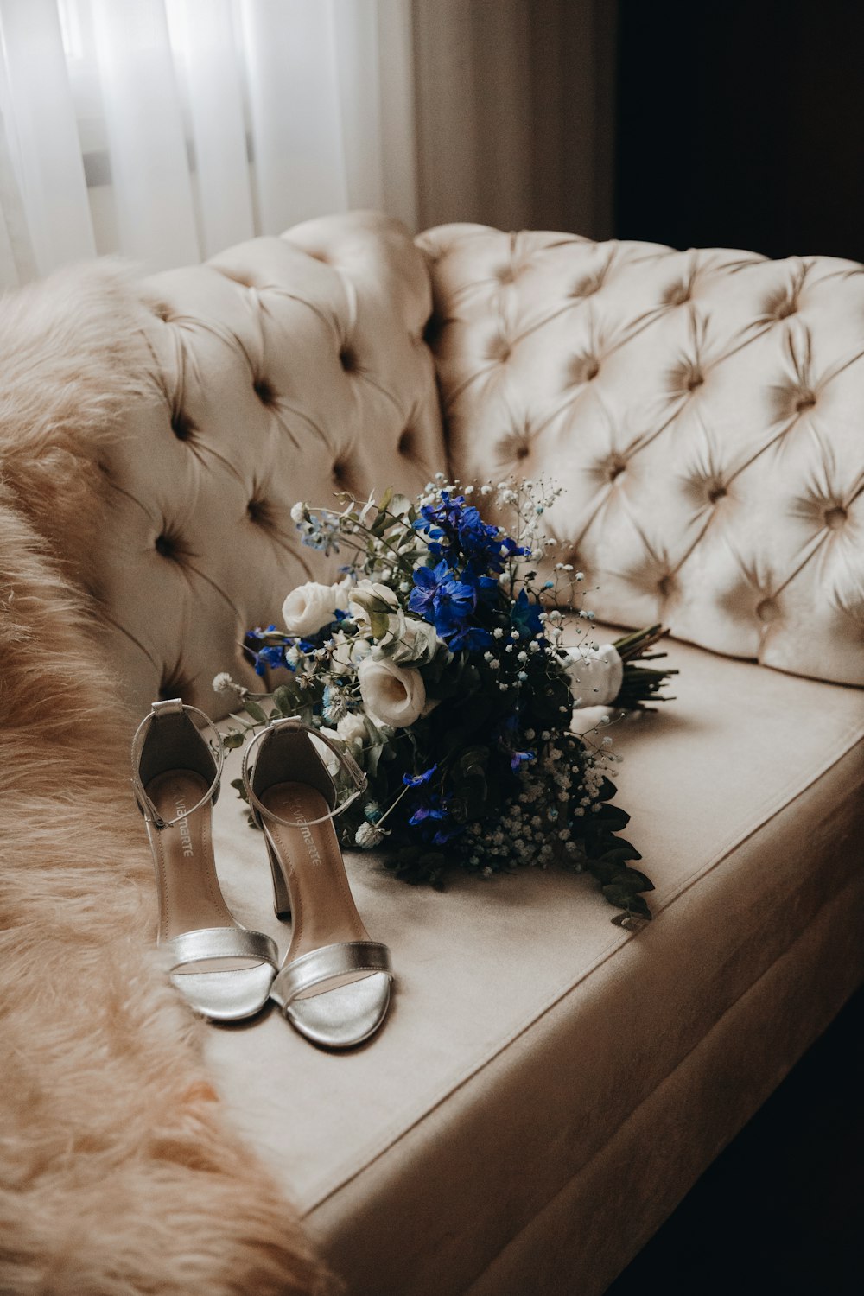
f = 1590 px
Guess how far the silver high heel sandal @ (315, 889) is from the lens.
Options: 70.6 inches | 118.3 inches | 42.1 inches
42.1 inches
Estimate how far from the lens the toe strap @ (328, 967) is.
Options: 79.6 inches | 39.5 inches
39.5 inches
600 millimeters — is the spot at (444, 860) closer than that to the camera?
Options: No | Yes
No
